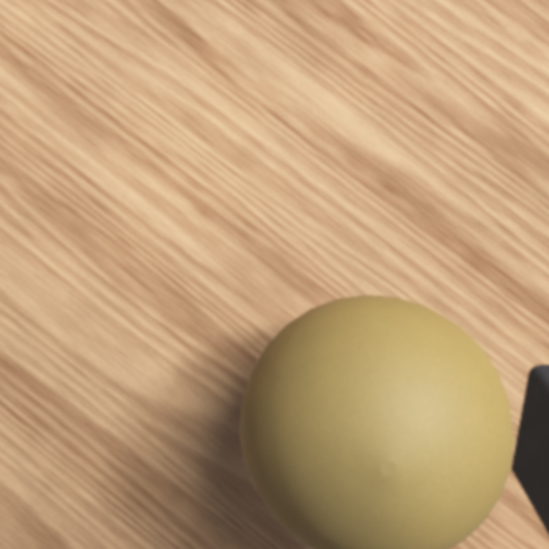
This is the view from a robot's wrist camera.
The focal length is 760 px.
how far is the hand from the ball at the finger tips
The distance separating the ball from the fingertips is 55 mm.
